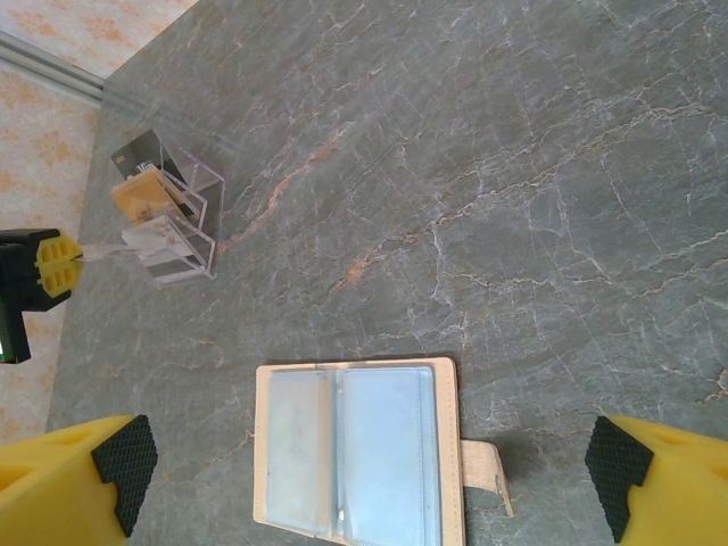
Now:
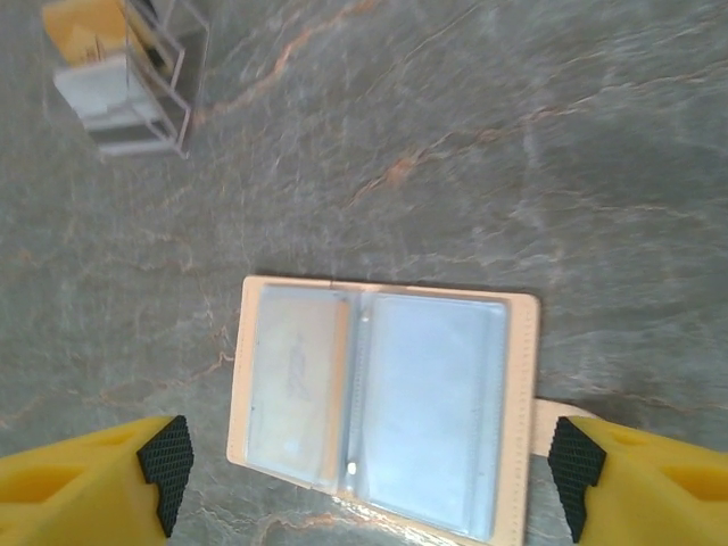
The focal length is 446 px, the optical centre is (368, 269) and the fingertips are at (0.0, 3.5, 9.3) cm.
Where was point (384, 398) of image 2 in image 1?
[357, 453]
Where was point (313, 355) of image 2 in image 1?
[307, 424]
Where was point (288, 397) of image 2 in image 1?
[292, 461]
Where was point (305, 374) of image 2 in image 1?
[302, 441]
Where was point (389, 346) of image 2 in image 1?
[357, 410]
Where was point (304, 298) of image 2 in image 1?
[297, 379]
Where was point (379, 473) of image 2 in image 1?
[358, 516]
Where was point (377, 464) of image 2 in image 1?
[356, 509]
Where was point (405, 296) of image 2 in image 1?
[364, 369]
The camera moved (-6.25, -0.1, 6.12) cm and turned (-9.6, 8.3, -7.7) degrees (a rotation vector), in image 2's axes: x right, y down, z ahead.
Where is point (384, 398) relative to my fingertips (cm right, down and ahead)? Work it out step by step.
In image 1: (357, 453)
Lens distortion: small
Without the rotation = (357, 453) rotated by (9.6, -8.3, 7.7) degrees = (275, 366)
Parallax in x = 275 - 384 = -109 px
Pixels from centre = 275 - 368 = -93 px
Depth = (focal length * move right - pixels from centre * move ahead) / parallax = (446 * (-6.25) - (-93) * 6.12) / (-109) = (-2787.5 - (-569.16)) / (-109) = -2218.34 / (-109) = 20.4 cm
Right of the camera = (x - centre x) * depth / focal length = (384 - 368) * 20.4 / 446 = 0.7 cm
Down from the camera = (y - centre y) * depth / focal length = (398 - 269) * 20.4 / 446 = 5.9 cm
From the fingertips = (right, down, depth) - fingertips = (0.7, 5.9, 20.4) - (0.0, 3.5, 9.3) = (0.7, 2.4, 11.1) cm
If I closed now, would that point be between the fingertips? no
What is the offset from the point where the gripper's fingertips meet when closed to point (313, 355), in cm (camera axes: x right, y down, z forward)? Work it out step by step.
In image 1: (307, 424)
Lens distortion: small
Without the rotation = (307, 424) rotated by (9.6, -8.3, 7.7) degrees = (228, 334)
Parallax in x = 228 - 313 = -85 px
Pixels from centre = 228 - 368 = -140 px
Depth = (focal length * move right - pixels from centre * move ahead) / parallax = (446 * (-6.25) - (-140) * 6.12) / (-85) = (-2787.5 - (-856.8)) / (-85) = -1930.7 / (-85) = 22.7 cm
Right of the camera = (x - centre x) * depth / focal length = (313 - 368) * 22.7 / 446 = -2.8 cm
Down from the camera = (y - centre y) * depth / focal length = (355 - 269) * 22.7 / 446 = 4.4 cm
From the fingertips = (right, down, depth) - fingertips = (-2.8, 4.4, 22.7) - (0.0, 3.5, 9.3) = (-2.8, 0.9, 13.4) cm
If I closed now, would that point be between the fingertips? no
